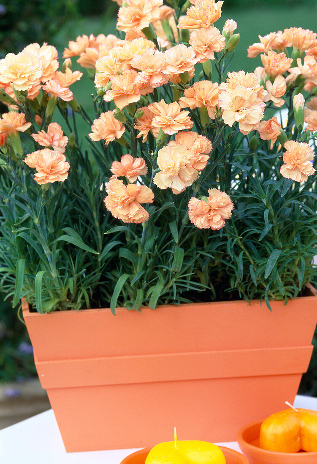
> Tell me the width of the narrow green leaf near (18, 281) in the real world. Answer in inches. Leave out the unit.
0.3
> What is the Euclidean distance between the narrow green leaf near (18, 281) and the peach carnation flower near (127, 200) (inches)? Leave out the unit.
6.4
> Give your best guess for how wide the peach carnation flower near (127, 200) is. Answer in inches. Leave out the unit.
1.8
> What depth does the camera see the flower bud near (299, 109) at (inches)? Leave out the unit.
28.7
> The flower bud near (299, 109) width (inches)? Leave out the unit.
0.4
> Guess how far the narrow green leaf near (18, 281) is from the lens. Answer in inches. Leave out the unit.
29.5
